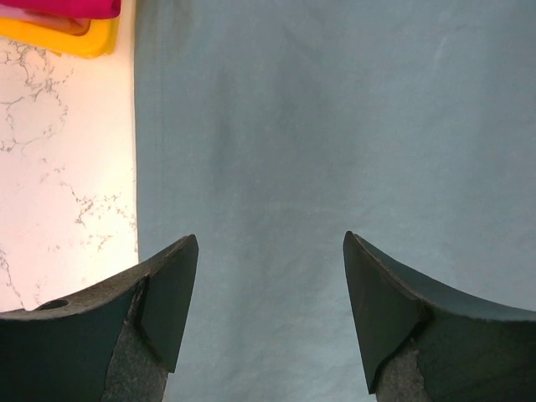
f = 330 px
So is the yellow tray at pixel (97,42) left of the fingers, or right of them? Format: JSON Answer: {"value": "left"}
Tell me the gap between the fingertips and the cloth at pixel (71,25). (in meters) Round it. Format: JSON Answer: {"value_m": 0.20}
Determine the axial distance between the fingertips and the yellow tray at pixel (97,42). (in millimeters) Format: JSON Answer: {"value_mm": 140}
